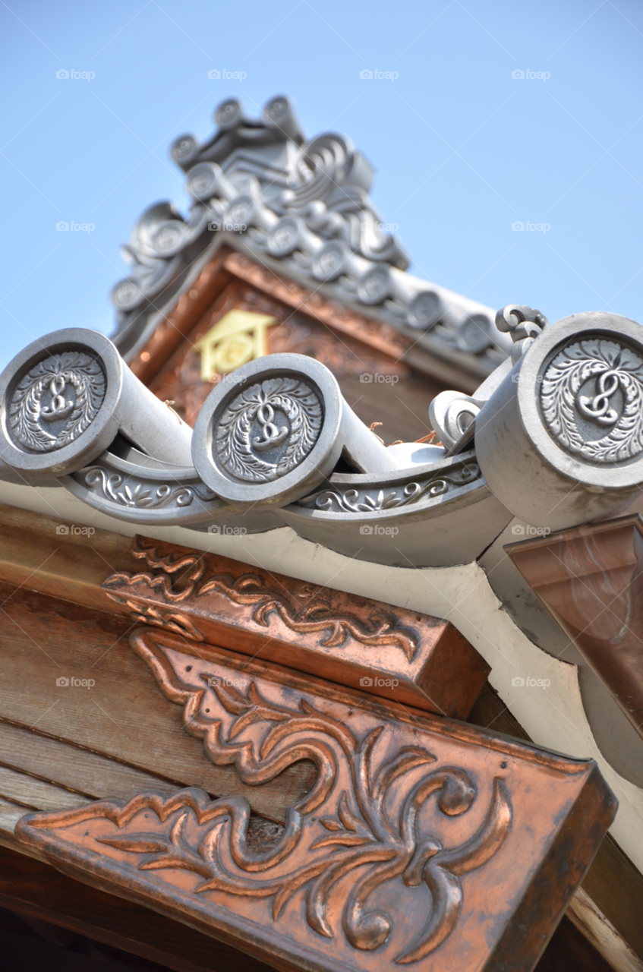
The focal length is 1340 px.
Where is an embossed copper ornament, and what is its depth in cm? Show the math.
Pixel: (304, 628)
Endpoints: (111, 575), (485, 680)
Span in pixels = √((485 − 111)² + (680 − 575)²) = 388 px
True span ≈ 42.4 cm
Depth = focal length × true span ÷ span in pixels = 1340 × 42.4 ÷ 388 = 146.4 cm
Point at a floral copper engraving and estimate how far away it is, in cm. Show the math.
Pixel: (315, 827)
Endpoints: (35, 819), (486, 863)
Span in pixels = √((486 − 35)² + (863 − 819)²) = 453 px
True span ≈ 47.6 cm
Depth = focal length × true span ÷ span in pixels = 1340 × 47.6 ÷ 453 = 140.8 cm
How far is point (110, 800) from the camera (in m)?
1.466
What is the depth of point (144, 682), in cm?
153.2
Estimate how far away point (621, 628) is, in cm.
135.1
